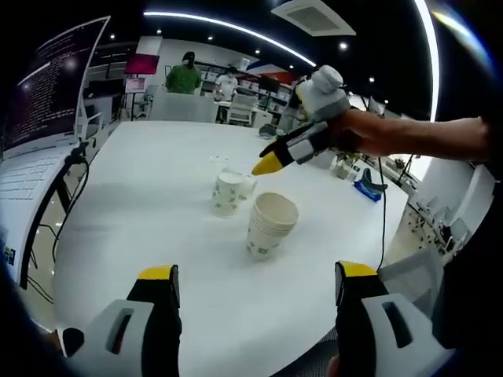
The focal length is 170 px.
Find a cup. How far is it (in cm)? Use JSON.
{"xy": [228, 184], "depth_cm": 32.6}
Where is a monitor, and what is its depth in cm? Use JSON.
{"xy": [145, 68], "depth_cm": 160.3}
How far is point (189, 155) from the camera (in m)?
0.565
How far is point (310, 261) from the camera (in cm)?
31.3
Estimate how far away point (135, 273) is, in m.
0.188
